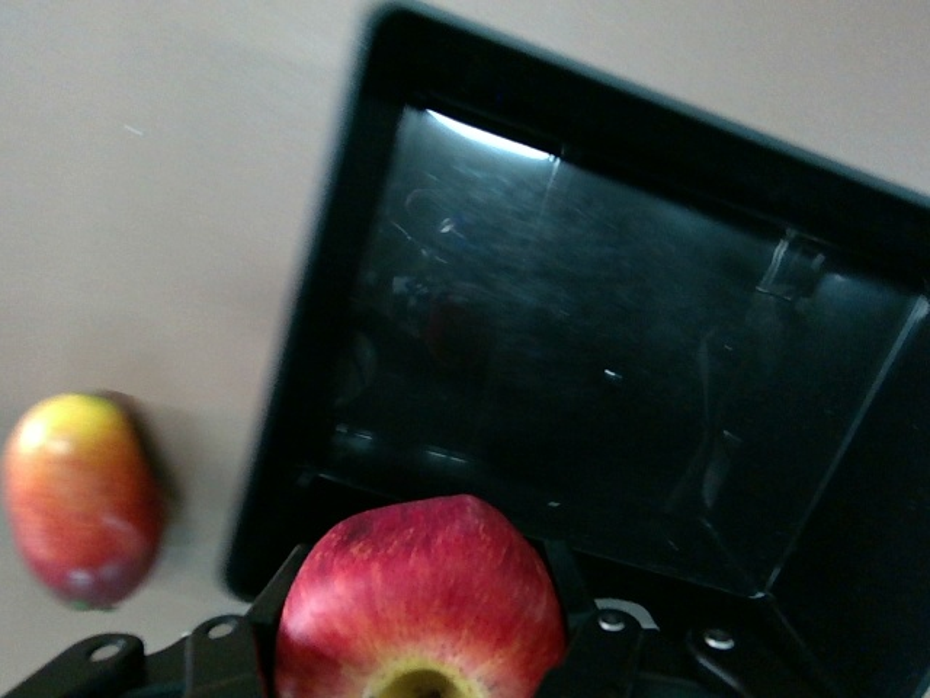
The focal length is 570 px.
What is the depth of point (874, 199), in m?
0.23
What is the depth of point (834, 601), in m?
0.32
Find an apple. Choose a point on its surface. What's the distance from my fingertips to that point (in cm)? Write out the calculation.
Where the fingertips would meet: pixel (434, 568), depth: about 16.4 cm
Apple: pixel (422, 599), depth: about 12.3 cm
Ahead = object depth - fingertip depth = 12.3 - 16.4 = -4.1 cm
Right of the fingertips: about 0.0 cm
Down from the fingertips: about -0.9 cm
Straight-line distance = sqrt(ahead^2 + right^2 + down^2) = sqrt((-4.1)^2 + 0.0^2 + (-0.9)^2) = 4.2 cm
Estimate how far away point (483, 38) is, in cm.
20.2
